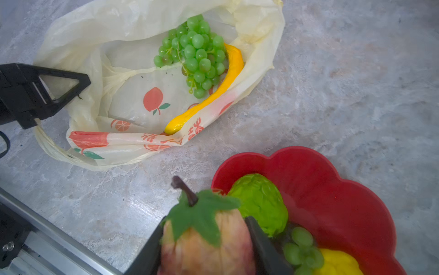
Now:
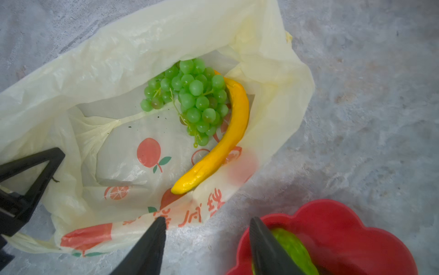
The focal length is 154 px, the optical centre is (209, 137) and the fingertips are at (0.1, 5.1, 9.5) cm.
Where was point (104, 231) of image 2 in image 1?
[102, 134]
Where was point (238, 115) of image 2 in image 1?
[232, 73]
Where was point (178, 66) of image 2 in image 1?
[187, 25]
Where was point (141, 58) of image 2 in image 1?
[153, 3]
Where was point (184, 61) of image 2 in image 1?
[190, 17]
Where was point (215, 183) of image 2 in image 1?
[200, 114]
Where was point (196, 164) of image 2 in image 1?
[189, 109]
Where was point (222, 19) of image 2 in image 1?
out of view
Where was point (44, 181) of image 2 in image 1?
[72, 94]
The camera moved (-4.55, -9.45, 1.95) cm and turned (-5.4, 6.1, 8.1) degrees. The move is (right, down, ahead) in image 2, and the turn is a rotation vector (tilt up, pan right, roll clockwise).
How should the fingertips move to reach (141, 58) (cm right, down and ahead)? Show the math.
Match in image 1: (153, 3)
Lens distortion: small, but non-square pixels can throw off triangulation
Depth ≈ 14.9 cm
Right of the camera ≈ -6.6 cm
Down from the camera ≈ -7.2 cm
From the fingertips = (right, down, depth) - fingertips = (-6.6, -7.2, 14.9) - (0.1, 5.1, 9.5) = (-6.7, -12.3, 5.4) cm
Between the fingers? no
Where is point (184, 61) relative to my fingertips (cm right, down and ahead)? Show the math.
Match in image 1: (190, 17)
Lens distortion: small, but non-square pixels can throw off triangulation
Depth ≈ 19.2 cm
Right of the camera ≈ -3.1 cm
Down from the camera ≈ -8.9 cm
From the fingertips = (right, down, depth) - fingertips = (-3.1, -8.9, 19.2) - (0.1, 5.1, 9.5) = (-3.2, -14.0, 9.7) cm
Between the fingers? no
